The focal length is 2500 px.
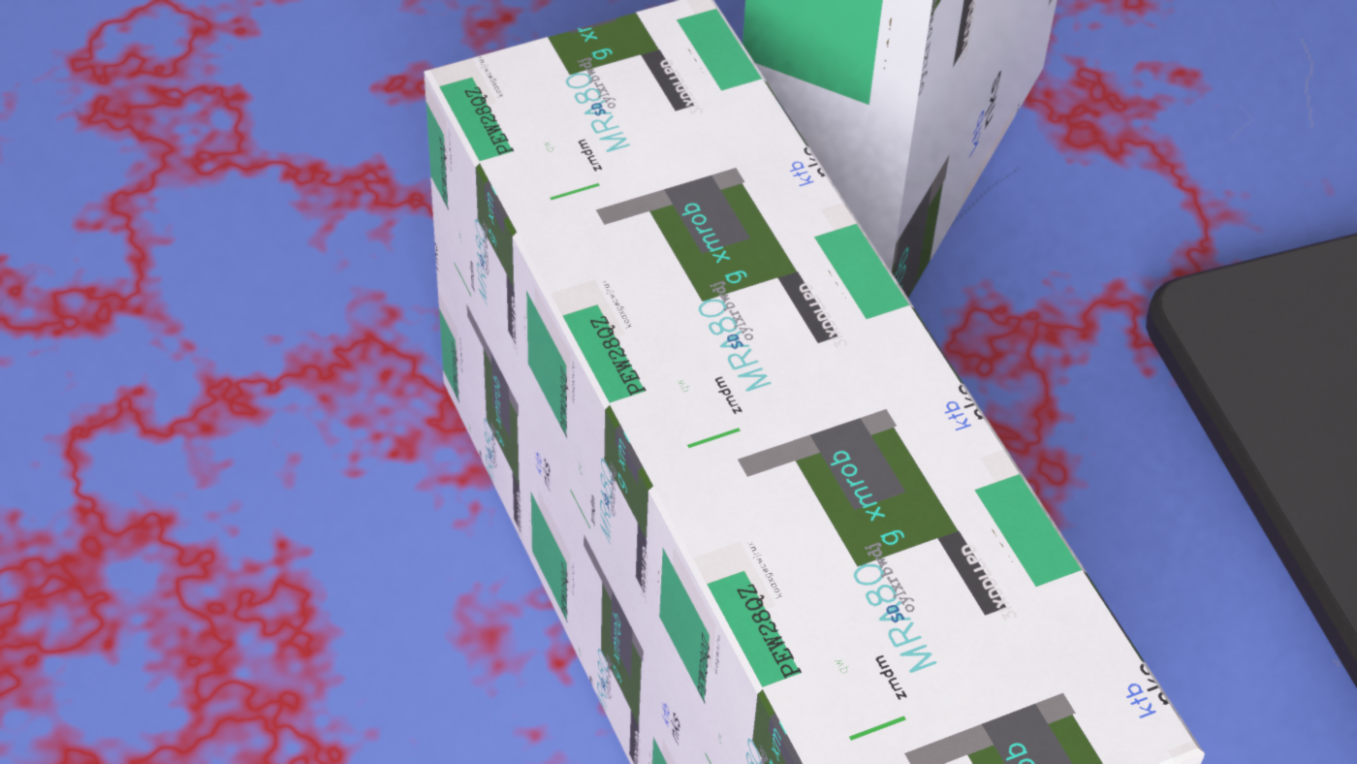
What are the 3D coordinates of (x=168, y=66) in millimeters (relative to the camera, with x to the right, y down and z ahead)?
(-112, -69, 548)

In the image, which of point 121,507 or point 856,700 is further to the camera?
point 121,507

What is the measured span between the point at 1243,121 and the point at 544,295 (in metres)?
0.21

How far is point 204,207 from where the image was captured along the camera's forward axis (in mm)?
522

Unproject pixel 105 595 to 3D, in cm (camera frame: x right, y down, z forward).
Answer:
(-10.6, 3.9, 46.1)

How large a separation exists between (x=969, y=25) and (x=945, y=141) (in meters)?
0.03

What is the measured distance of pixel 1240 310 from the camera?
503 millimetres

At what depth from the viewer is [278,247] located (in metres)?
0.52

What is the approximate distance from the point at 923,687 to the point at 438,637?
0.13 meters

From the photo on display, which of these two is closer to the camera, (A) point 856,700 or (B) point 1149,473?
(A) point 856,700

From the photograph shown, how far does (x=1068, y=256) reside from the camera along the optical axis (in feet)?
1.71

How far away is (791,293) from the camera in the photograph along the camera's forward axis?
0.40 meters

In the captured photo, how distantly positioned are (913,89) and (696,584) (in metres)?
0.12

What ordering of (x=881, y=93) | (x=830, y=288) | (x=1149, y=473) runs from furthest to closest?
(x=1149, y=473)
(x=881, y=93)
(x=830, y=288)

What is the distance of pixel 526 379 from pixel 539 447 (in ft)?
0.04

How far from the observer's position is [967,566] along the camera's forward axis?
366 millimetres

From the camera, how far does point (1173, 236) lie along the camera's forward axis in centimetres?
52.6

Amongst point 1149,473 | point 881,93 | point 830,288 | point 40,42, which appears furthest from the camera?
point 40,42

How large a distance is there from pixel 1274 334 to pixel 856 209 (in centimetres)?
9.1

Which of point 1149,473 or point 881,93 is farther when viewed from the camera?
point 1149,473

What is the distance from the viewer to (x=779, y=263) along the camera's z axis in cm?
40.2

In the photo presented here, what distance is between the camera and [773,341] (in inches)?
15.40

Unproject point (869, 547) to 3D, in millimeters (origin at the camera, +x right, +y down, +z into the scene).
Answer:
(28, 24, 367)
